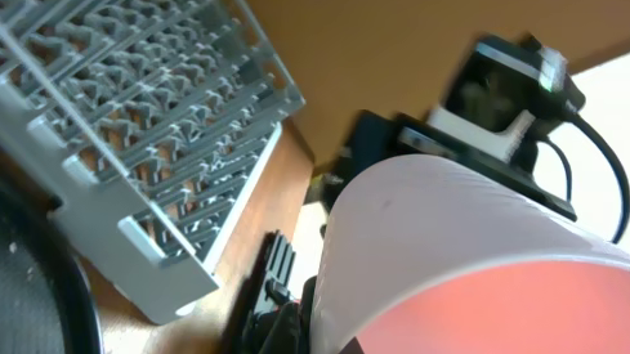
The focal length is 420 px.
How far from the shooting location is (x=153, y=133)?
20.35 inches

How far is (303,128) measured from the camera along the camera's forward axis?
3.045 feet

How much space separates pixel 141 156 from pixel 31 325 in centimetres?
21.1

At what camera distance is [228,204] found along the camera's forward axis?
1.815 feet

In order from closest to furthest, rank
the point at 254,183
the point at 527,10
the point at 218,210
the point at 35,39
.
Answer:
the point at 35,39 → the point at 218,210 → the point at 254,183 → the point at 527,10

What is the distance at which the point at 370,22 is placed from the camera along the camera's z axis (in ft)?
2.548

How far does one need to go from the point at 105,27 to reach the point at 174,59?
105 millimetres

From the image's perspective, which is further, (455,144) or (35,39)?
(35,39)

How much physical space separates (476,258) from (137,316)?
44.6 centimetres

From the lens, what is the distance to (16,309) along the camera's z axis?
1.098 ft

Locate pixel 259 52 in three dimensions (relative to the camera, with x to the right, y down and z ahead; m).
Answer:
(-0.099, -0.223, 0.746)

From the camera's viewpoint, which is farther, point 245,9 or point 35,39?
point 245,9

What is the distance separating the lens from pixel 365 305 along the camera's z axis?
70mm

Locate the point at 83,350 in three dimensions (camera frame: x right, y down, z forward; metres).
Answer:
(-0.200, 0.150, 0.358)

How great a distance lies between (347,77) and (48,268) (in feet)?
2.062

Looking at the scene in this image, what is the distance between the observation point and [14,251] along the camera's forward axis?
0.350 meters

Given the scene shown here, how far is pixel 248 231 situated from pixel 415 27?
475 millimetres

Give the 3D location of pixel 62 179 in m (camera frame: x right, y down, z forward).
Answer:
(-0.221, 0.002, 0.364)

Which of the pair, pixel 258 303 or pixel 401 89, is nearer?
pixel 258 303

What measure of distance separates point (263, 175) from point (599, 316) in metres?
0.687

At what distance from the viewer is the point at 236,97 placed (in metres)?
0.699

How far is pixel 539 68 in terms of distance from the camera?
0.214 metres

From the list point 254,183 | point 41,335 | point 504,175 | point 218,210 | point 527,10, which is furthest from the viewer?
point 527,10
